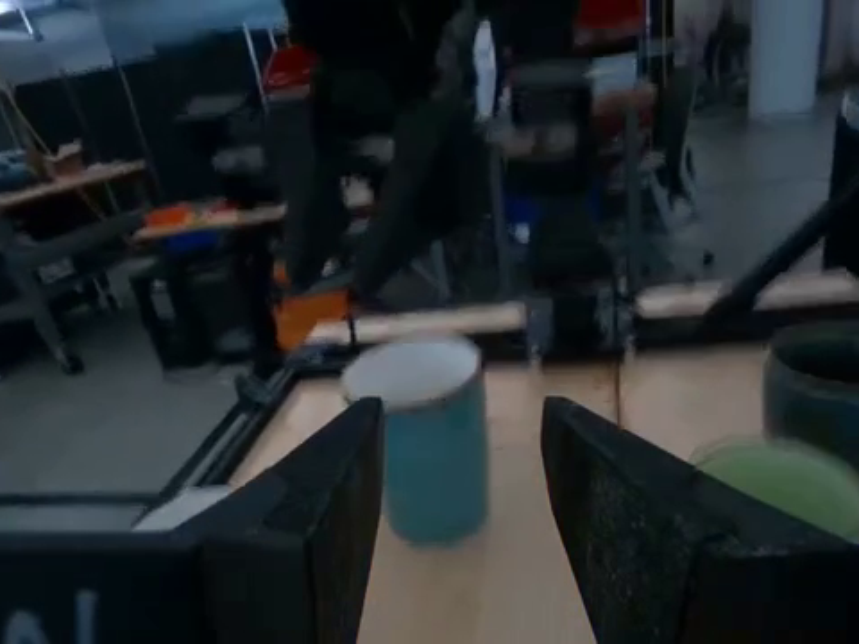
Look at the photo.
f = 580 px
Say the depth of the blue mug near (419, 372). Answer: About 37.0 cm.
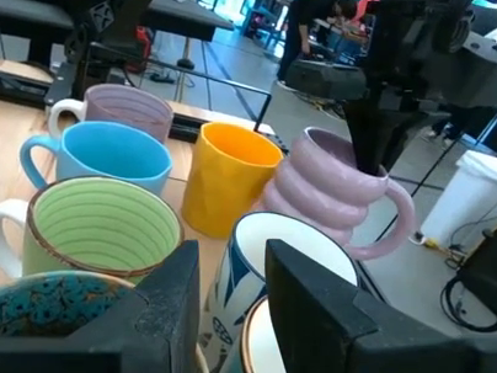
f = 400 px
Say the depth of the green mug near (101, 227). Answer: About 26.5 cm.
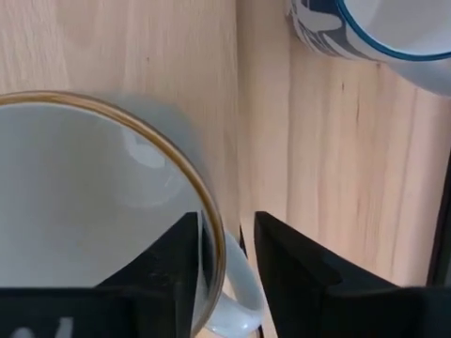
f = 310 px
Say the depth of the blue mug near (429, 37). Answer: About 12.9 cm.
